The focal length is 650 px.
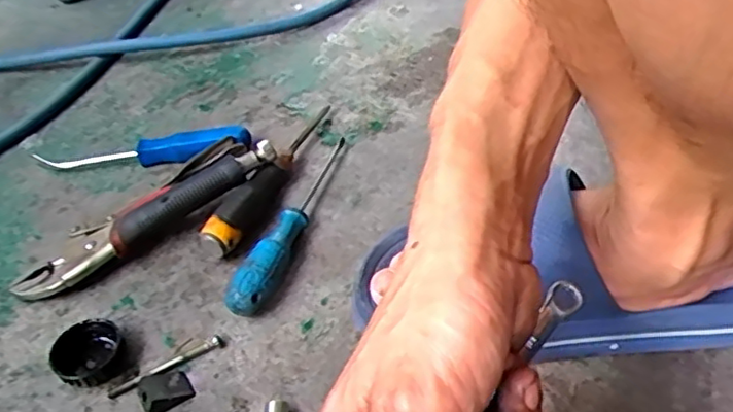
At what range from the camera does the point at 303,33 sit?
0.748 meters

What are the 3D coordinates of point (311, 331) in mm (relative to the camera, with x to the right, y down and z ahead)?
(-37, 85, 441)

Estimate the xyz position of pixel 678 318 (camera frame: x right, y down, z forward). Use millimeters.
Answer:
(191, 69, 397)

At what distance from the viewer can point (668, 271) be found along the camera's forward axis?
0.356 meters

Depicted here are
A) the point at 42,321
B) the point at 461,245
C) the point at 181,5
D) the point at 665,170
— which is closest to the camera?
the point at 461,245

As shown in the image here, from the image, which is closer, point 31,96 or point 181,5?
point 31,96

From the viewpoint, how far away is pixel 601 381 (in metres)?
0.399

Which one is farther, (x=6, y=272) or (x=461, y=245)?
(x=6, y=272)

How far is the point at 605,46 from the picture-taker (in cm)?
24.7

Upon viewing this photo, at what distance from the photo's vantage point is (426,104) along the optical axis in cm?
63.2

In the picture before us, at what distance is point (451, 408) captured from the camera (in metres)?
0.205

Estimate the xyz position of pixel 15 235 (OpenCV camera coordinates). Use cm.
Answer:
(-28.6, 2.4, 53.0)

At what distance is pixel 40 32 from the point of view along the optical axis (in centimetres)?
80.2

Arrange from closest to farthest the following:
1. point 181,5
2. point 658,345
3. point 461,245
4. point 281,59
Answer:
point 461,245 < point 658,345 < point 281,59 < point 181,5

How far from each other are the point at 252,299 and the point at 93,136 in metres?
0.290

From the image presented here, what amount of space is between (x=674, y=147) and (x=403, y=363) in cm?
17.0

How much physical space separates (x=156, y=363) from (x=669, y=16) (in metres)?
0.369

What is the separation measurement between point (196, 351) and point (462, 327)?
26.9 cm

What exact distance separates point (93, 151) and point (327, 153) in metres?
0.219

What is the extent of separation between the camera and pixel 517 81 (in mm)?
279

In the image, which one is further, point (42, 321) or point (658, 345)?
point (42, 321)

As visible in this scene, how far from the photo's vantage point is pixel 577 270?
370 mm

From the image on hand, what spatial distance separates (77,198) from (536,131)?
42.5 centimetres
